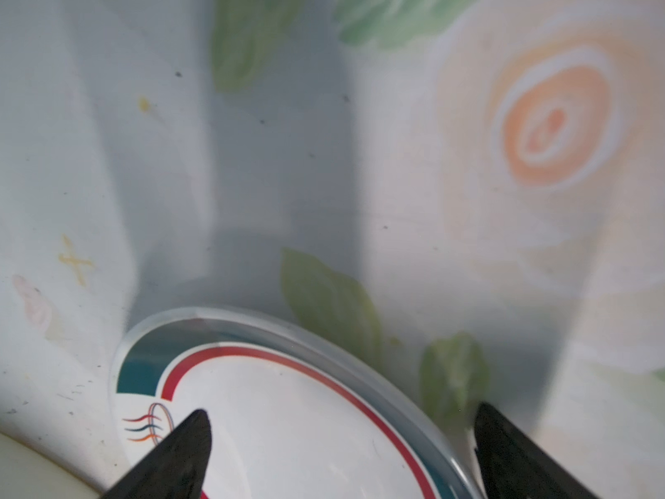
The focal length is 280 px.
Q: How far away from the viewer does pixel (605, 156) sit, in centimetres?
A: 6.3 centimetres
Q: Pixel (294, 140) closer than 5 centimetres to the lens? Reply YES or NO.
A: NO
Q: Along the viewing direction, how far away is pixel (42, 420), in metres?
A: 0.227 metres
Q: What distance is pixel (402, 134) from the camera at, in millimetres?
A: 77 millimetres
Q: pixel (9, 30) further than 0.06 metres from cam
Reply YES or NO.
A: YES
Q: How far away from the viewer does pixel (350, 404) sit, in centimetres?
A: 10.1 centimetres
